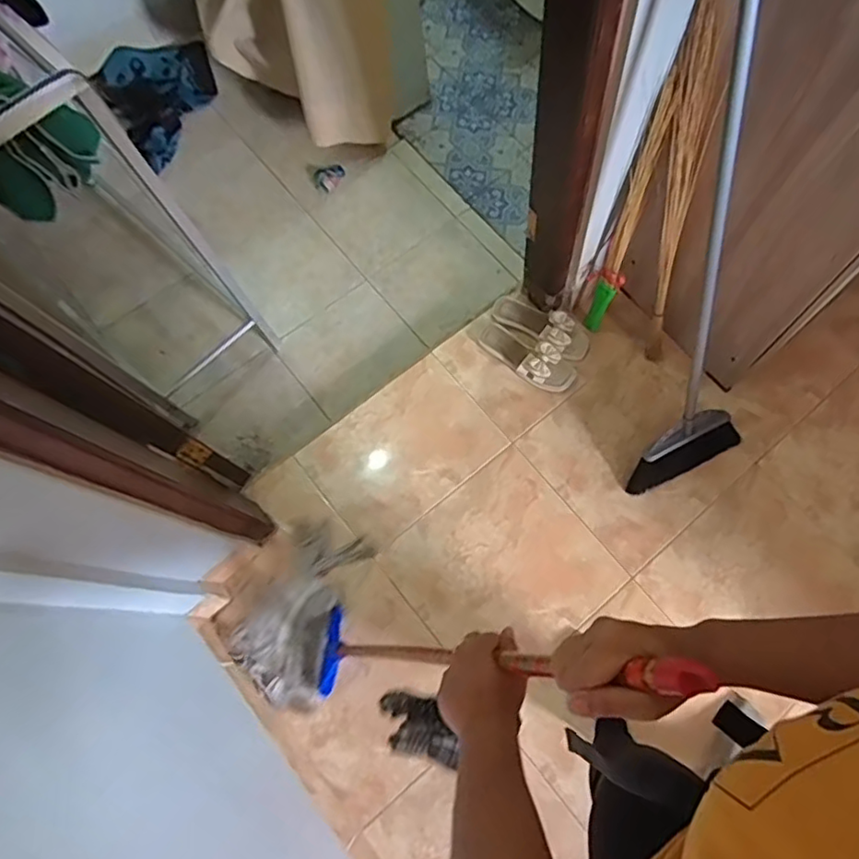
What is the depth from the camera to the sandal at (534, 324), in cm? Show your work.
Edges: (496, 301), (589, 349)
True size across the line of sight ≈ 25.3 cm
Apparent size = √((589 - 496)² + (349 - 301)²) = 105 px
Focal length ≈ 610 px
Depth = focal length × true size / apparent size = 610 × 25.3 / 105 = 147.0 cm
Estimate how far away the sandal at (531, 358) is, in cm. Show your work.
Edges: (481, 325), (571, 387)
True size across the line of sight ≈ 26.1 cm
Apparent size = √((571 - 481)² + (387 - 325)²) = 109 px
Depth = focal length × true size / apparent size = 610 × 26.1 / 109 = 146.1 cm
